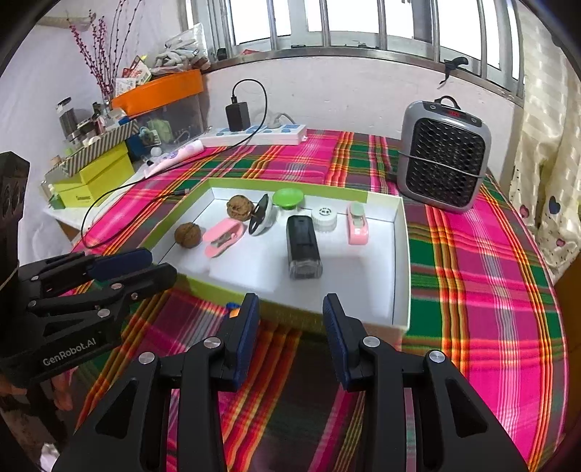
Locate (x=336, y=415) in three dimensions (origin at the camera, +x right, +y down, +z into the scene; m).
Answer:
(0.031, 0.112, 0.111)

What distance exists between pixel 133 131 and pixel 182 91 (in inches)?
6.49

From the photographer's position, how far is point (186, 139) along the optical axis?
55.2 cm

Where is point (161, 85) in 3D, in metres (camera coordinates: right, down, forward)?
(-0.312, -0.382, 0.374)

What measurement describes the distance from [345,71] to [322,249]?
18.93 inches

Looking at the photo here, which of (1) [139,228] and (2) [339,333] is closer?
(2) [339,333]

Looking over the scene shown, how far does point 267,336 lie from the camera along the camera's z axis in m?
0.16

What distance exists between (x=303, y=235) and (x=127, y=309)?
0.15m

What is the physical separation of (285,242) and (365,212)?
3.69 inches

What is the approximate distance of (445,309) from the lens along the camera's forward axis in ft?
0.50

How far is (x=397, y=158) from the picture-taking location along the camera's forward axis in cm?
36.4

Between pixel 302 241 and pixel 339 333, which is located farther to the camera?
pixel 302 241

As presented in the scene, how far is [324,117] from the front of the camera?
51.6cm

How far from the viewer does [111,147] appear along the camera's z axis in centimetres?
35.0

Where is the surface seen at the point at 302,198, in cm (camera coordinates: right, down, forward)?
(1.3, -4.6, 22.6)

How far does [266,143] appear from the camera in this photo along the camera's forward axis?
0.44 metres

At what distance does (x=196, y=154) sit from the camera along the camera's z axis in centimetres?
44.7

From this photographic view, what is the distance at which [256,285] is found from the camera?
0.19 meters

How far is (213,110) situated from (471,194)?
702 mm

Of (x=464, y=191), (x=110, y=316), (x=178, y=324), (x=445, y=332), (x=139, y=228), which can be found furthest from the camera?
(x=139, y=228)

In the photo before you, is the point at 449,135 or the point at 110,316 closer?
the point at 110,316

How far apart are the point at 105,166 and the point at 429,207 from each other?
2.030 feet

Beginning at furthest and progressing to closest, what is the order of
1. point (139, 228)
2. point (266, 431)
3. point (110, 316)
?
point (139, 228) > point (266, 431) > point (110, 316)
